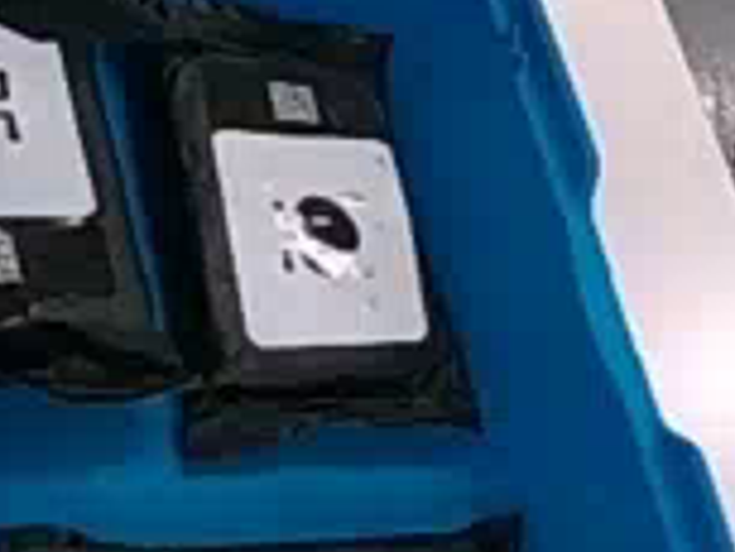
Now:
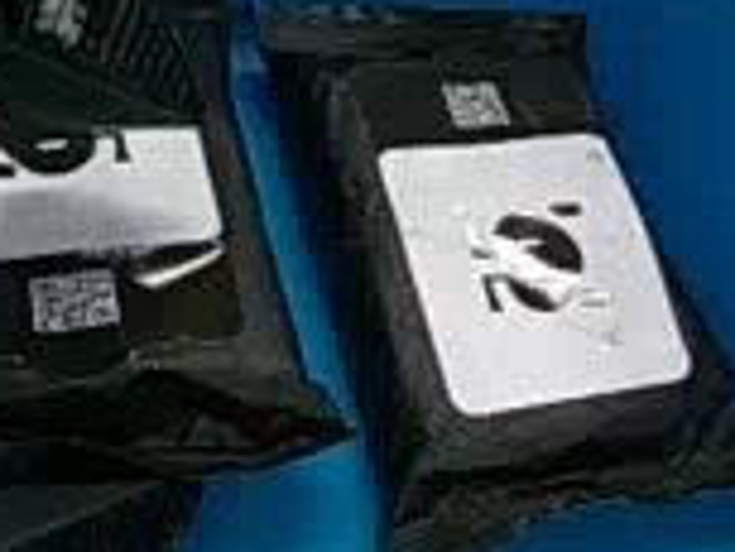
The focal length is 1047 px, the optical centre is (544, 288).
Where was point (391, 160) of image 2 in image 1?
[222, 140]
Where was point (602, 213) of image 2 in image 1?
[379, 206]
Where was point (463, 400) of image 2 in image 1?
[255, 335]
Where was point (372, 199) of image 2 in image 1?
[203, 170]
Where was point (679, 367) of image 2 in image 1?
[418, 331]
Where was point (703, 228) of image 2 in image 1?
[454, 226]
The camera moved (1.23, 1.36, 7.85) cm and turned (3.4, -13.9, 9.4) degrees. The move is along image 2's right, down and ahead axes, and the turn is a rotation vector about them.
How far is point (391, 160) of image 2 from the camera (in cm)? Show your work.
Match in image 1: (222, 140)
Lens distortion: small
Corrected for the turn = (222, 140) rotated by (-3.4, 13.9, -9.4) degrees = (472, 240)
Shift in x = 472 - 391 = 81 px
Pixels from centre = 472 - 544 = -72 px
Depth = (focal length × move right - pixels from centre × move ahead) / shift = (1047 × 1.23 - (-72) × 7.85) / 81 = (1287.81 - (-565.2)) / 81 = 1853.01 / 81 = 22.9 cm
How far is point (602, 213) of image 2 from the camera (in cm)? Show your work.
Match in image 1: (379, 206)
Lens distortion: small
Corrected for the turn = (379, 206) rotated by (-3.4, 13.9, -9.4) degrees = (628, 276)
Shift in y = 276 - 213 = 63 px
Pixels from centre = 276 - 288 = -12 px
Depth = (focal length × move down - pixels from centre × move ahead) / shift = (1047 × 1.36 - (-12) × 7.85) / 63 = (1423.92 - (-94.2)) / 63 = 1518.12 / 63 = 24.1 cm
